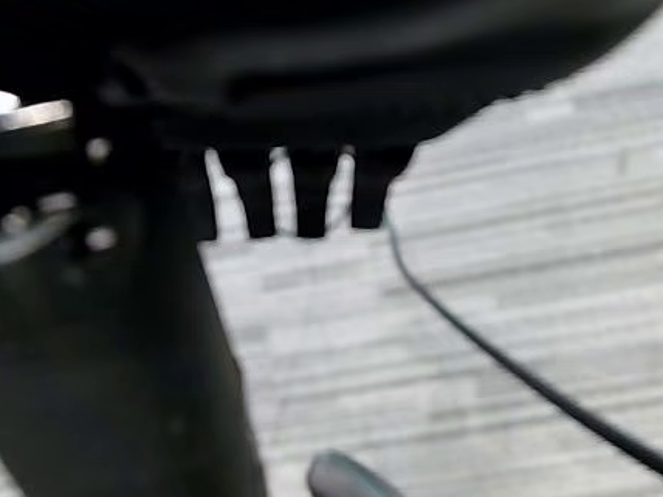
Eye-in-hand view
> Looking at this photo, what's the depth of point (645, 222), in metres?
0.674 m
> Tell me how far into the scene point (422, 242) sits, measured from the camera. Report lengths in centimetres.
68.5 cm
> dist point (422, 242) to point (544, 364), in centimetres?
22.5 cm
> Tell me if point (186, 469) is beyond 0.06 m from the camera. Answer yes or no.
yes
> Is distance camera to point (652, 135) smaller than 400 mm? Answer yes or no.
no
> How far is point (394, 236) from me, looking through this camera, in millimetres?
692 mm
